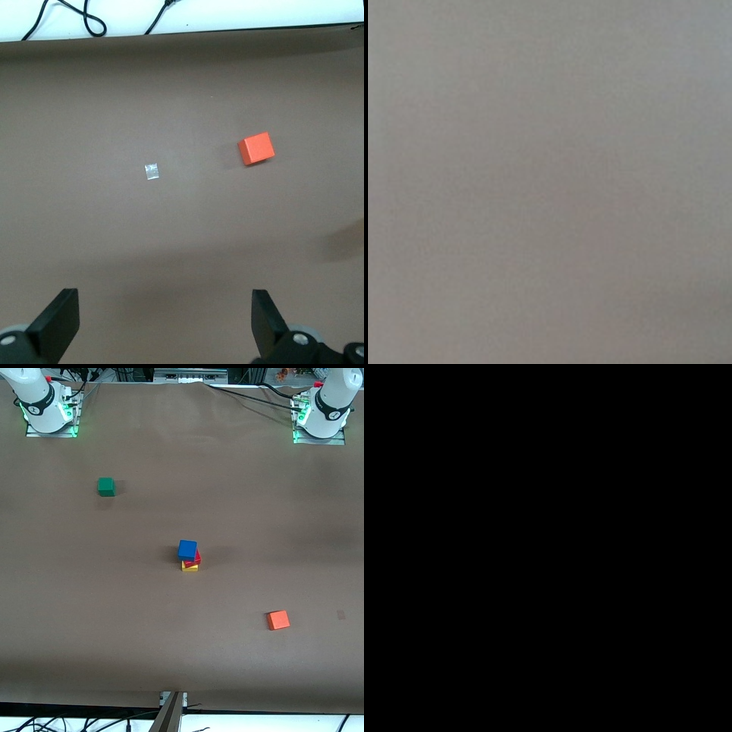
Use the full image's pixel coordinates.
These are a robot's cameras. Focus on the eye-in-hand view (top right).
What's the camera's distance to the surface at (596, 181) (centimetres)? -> Depth: 61.2 cm.
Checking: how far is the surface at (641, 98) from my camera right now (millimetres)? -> The depth is 611 mm.
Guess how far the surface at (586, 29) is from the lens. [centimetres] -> I'd say 60.2 cm.
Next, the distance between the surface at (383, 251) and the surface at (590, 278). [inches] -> roughly 7.2 in
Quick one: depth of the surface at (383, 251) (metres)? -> About 0.596 m from the camera.
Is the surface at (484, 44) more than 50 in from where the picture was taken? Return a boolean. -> false
